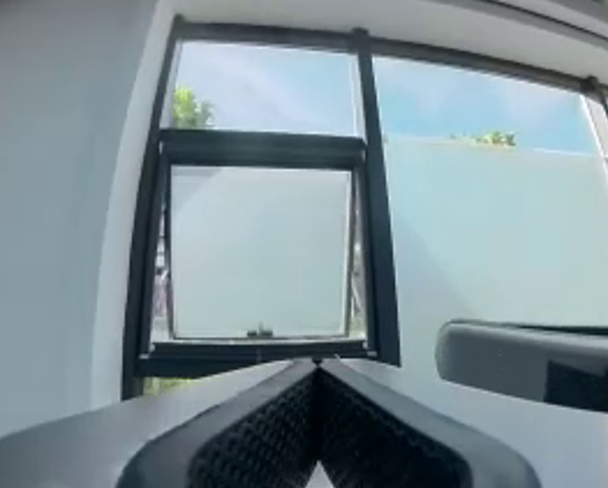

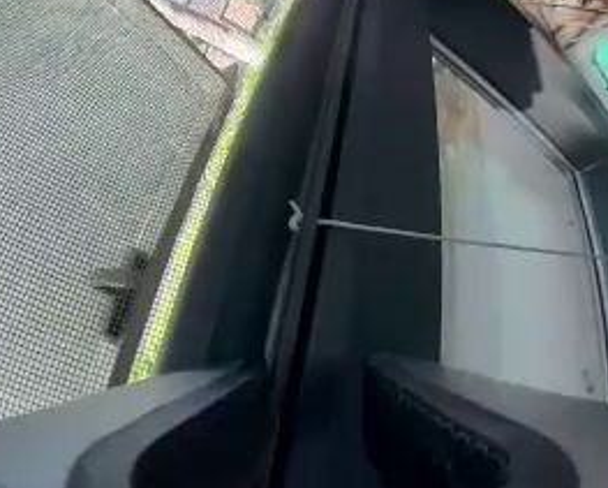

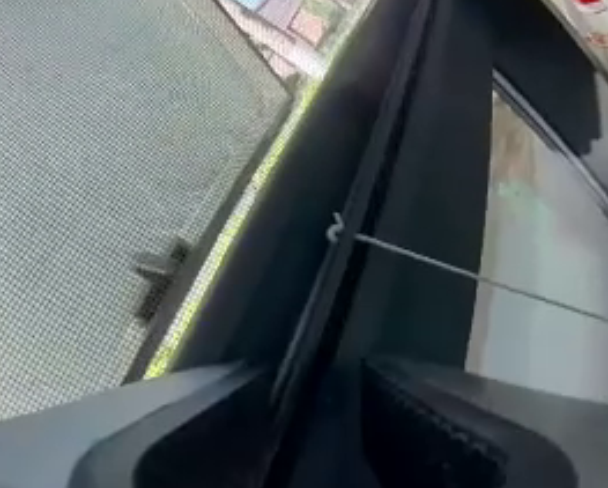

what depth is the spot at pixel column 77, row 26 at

0.37m

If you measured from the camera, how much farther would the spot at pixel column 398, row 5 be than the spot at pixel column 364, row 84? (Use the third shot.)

0.04m

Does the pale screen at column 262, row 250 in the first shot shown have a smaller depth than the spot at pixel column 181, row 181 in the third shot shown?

no

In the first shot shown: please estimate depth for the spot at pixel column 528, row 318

1.48m

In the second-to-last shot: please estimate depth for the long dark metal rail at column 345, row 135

0.14m

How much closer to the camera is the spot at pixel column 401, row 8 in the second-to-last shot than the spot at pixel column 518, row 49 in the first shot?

1.44m

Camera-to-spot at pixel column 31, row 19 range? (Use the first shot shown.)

1.08m

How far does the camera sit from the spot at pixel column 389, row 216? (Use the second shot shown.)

0.14m

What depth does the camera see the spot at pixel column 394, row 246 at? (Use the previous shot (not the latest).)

0.14m

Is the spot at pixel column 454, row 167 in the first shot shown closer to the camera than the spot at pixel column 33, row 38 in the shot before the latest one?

no

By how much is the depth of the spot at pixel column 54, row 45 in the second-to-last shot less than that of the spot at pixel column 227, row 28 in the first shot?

1.17m

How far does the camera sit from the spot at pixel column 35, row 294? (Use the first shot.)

0.90m

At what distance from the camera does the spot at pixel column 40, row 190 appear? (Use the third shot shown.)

0.36m

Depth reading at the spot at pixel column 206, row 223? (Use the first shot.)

1.51m

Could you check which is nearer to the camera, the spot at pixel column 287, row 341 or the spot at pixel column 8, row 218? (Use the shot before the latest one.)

the spot at pixel column 287, row 341

